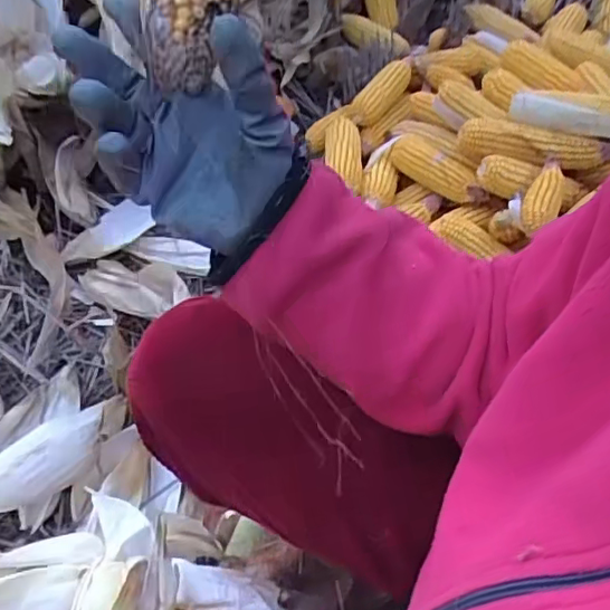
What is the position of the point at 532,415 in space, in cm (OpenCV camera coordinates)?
(10.4, 5.0, 29.8)

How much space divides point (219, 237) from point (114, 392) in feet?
1.865

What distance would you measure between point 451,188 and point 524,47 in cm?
28.8

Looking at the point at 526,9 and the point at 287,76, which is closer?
the point at 287,76

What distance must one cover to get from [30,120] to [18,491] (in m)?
0.611

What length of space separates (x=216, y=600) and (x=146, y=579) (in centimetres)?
6.6

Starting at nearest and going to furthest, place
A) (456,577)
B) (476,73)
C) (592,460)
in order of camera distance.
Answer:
(592,460), (456,577), (476,73)

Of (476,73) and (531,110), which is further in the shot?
(476,73)

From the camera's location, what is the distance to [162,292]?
935 mm

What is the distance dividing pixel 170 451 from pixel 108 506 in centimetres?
26.2

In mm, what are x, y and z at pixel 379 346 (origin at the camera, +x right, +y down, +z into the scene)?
(46, 26, 408)

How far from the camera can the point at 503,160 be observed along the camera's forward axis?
0.924 metres

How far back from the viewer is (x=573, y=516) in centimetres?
26.2

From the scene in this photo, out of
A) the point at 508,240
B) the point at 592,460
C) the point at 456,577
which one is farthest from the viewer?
the point at 508,240

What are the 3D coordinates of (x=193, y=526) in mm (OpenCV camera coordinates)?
(-119, 237, 702)

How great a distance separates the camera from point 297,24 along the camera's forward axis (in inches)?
43.33

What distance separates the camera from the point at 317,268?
0.376 metres

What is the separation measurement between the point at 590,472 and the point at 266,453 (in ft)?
0.854

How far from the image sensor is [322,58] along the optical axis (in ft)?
3.698

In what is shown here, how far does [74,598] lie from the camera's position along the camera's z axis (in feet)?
2.113

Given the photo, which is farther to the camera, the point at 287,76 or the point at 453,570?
the point at 287,76

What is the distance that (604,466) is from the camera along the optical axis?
25.7 cm

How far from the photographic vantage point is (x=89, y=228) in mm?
977
